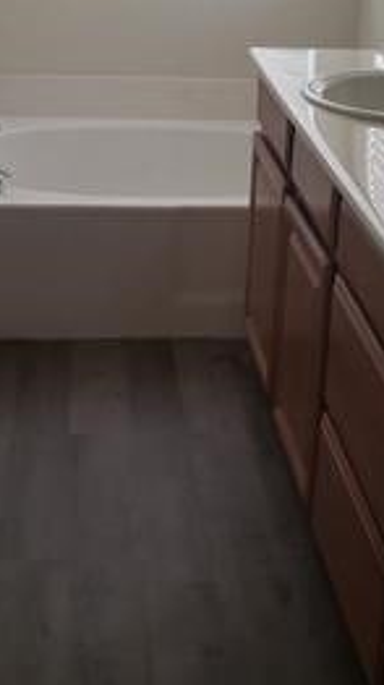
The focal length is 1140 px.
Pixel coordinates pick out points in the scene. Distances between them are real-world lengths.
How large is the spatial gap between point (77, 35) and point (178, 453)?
1728 mm

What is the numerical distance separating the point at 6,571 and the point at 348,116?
111cm

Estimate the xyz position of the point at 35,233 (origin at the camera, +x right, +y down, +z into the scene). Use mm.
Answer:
(-418, -290, 3079)

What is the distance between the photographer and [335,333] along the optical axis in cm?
203

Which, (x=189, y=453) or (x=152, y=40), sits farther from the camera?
(x=152, y=40)

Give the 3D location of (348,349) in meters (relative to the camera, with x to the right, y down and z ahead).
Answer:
(0.27, 0.01, 1.93)

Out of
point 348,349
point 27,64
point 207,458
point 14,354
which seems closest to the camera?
point 348,349

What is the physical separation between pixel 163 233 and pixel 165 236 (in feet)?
0.04

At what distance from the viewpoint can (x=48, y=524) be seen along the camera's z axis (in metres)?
2.39

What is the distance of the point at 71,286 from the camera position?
3163 mm

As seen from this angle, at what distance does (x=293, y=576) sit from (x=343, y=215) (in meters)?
0.74

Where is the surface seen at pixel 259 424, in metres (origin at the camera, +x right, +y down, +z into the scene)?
(0.17, 0.20, 2.82)

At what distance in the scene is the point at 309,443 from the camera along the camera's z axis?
2.25 metres

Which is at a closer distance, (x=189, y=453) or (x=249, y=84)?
(x=189, y=453)

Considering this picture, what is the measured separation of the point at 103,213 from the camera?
10.1 feet

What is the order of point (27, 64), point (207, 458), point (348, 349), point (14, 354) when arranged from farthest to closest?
point (27, 64), point (14, 354), point (207, 458), point (348, 349)

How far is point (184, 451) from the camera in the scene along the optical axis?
2687mm

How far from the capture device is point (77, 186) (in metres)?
3.75

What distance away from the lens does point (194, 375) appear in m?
3.06

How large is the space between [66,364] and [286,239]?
0.87 m

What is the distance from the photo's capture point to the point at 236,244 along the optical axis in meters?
3.16

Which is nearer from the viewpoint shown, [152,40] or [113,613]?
[113,613]

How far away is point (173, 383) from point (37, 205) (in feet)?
1.95
